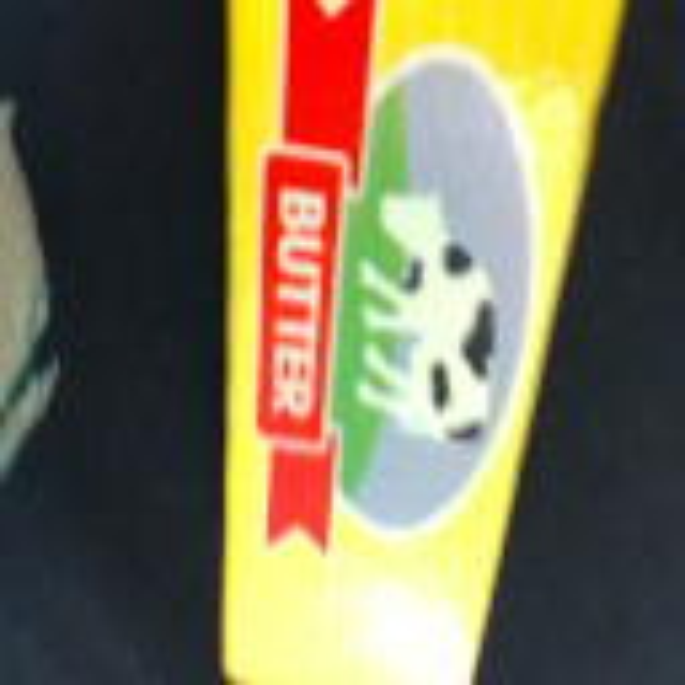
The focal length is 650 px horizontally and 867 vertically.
How far away from the viewer does the butter @ 377,350 sit?
Options: 3.8 cm | 7.5 cm | 1.9 cm
7.5 cm
How far away from the viewer does the surface at 634,377 sit?
Options: 4.7 cm | 9.0 cm
9.0 cm
How far away from the viewer does the surface at 398,152 sit?
Options: 6.5 cm | 14.1 cm | 1.4 cm | 3.0 cm
6.5 cm
